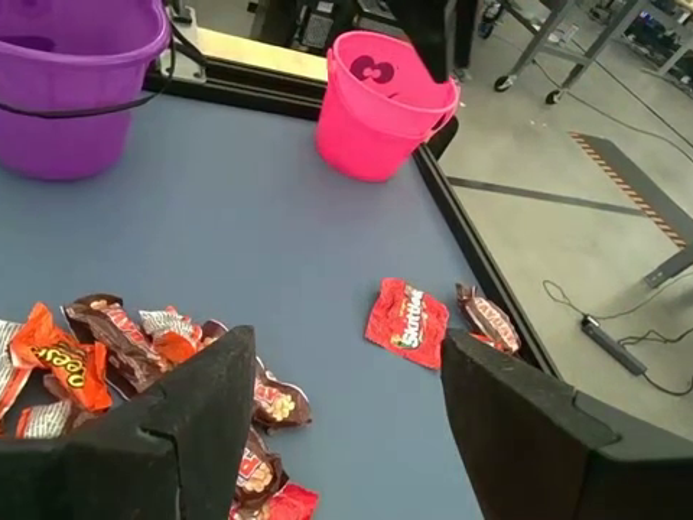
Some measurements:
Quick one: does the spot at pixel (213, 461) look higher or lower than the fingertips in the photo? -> lower
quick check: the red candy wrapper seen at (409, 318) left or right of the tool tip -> right
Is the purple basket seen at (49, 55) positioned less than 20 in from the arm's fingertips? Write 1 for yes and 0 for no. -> 1
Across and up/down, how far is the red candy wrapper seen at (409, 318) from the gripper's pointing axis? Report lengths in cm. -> right by 8.0 cm / down by 13.8 cm
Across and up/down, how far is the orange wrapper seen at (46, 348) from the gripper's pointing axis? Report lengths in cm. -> left by 16.3 cm / down by 8.6 cm
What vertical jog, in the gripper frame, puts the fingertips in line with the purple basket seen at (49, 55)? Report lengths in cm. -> up by 7.5 cm
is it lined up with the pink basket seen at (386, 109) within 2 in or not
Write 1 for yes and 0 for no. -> 0
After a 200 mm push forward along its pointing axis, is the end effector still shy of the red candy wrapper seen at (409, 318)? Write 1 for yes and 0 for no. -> 1
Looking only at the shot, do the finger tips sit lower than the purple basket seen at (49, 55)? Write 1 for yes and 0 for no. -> 1
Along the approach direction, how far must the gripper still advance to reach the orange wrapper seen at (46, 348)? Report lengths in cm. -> around 13.9 cm
